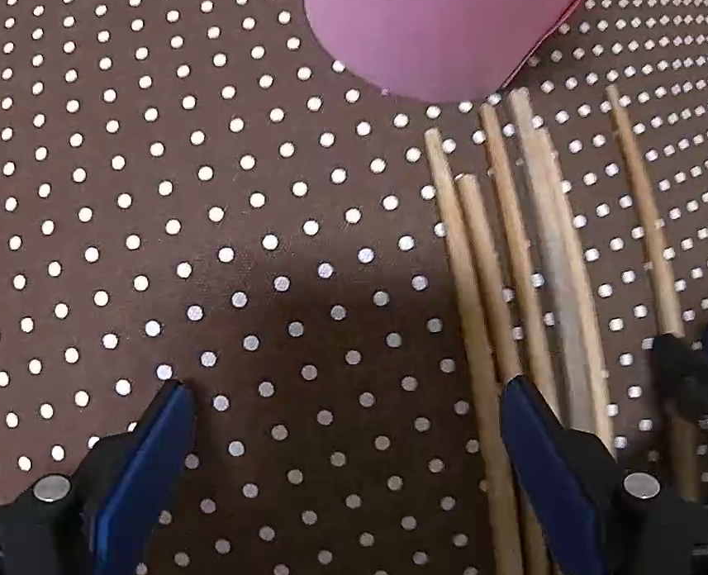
How far is pixel x=681, y=258 from where the picture was taken?
1: 72 cm
2: 16 cm
3: 154 cm
4: 33 cm
2
dist pixel x=49, y=520 to pixel x=648, y=331?
1: 29 cm
2: 17 cm
2
Find the distance between pixel x=307, y=267 and pixel x=325, y=484.
1: 6 cm
2: 10 cm
1
